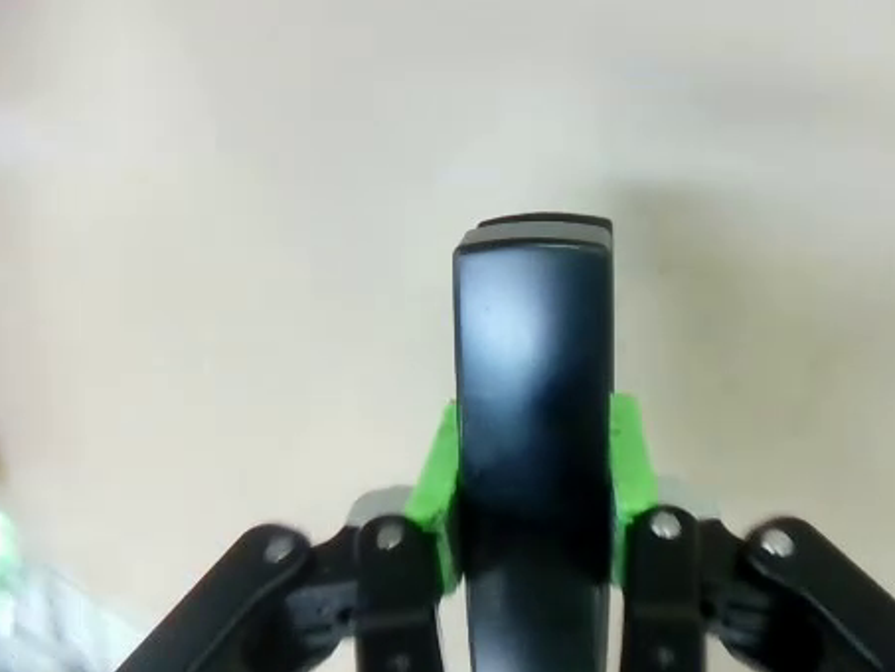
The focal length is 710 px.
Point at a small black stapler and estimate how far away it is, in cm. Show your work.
Position in the image: (534, 366)
Edges: (459, 453), (609, 453)
Span in the image = 609 - 459 = 150 px
Actual span ≈ 2.7 cm
Depth = focal length * actual span / span in the image = 710 * 2.7 / 150 = 12.8 cm
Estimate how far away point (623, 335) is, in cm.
26.3
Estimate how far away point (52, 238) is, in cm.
34.7
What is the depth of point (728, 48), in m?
0.234
